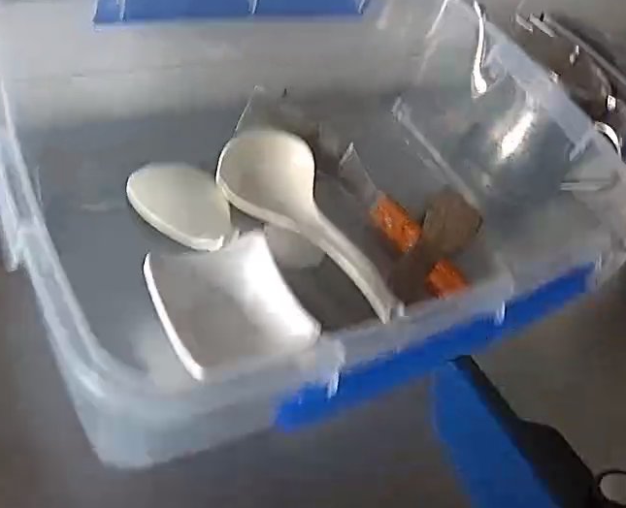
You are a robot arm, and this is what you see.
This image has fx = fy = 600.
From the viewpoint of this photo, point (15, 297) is 35.4 cm away.
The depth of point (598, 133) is 46.7 cm.
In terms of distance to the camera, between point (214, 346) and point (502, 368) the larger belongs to point (502, 368).
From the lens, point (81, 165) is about 43.3 cm away.
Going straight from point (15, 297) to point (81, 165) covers 12.8 cm.
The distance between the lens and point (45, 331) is 34.8 cm.
